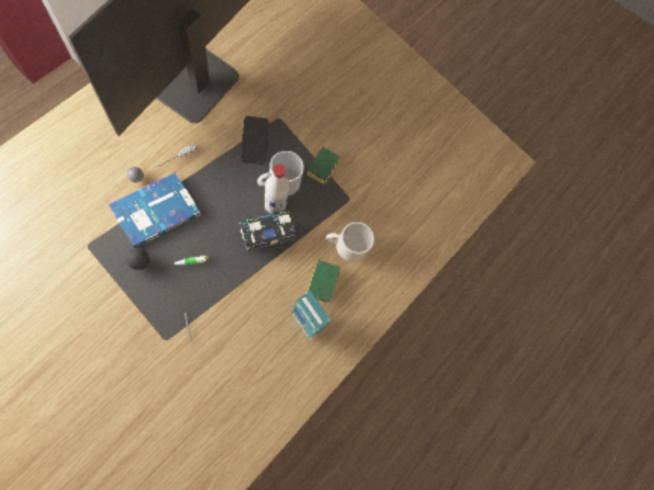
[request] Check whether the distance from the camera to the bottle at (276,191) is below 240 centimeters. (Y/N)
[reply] Y
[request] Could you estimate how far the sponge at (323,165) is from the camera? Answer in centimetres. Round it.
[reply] Roughly 150 centimeters.
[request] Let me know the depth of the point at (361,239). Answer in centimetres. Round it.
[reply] 148 centimeters from the camera.
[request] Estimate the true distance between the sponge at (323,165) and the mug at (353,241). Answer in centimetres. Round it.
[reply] I'd say 24 centimeters.
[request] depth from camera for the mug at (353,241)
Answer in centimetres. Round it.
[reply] The mug at (353,241) sits about 147 centimeters away.
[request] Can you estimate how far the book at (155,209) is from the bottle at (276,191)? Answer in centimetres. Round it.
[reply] Estimated: 34 centimeters.
